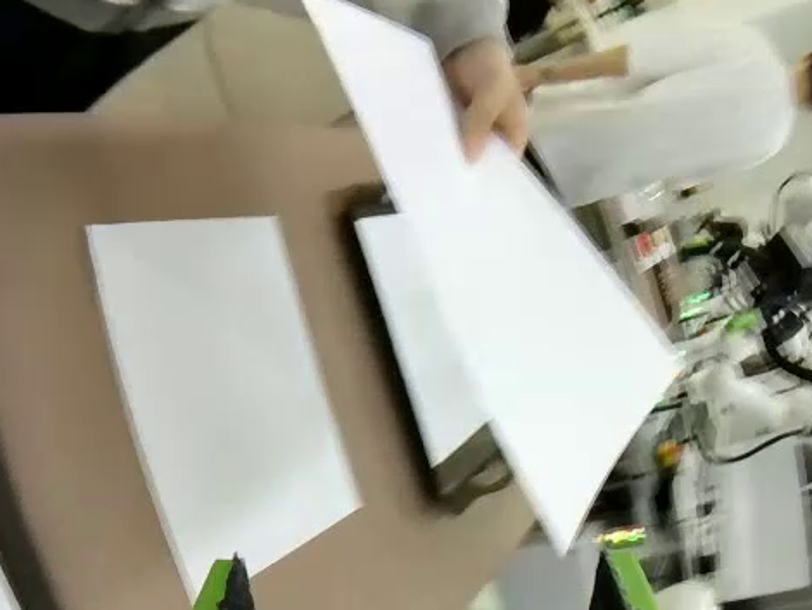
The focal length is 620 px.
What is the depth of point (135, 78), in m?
1.531
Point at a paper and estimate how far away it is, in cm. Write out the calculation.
Position in the image: (230, 417)
Endpoints: (174, 221), (273, 563)
Span in the image = √((273 − 174)² + (563 − 221)²) = 356 px
Real span ≈ 29.8 cm
Depth = focal length × real span / span in the image = 620 × 29.8 / 356 = 51.9 cm
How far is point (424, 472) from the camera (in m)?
0.706
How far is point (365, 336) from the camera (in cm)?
66.9
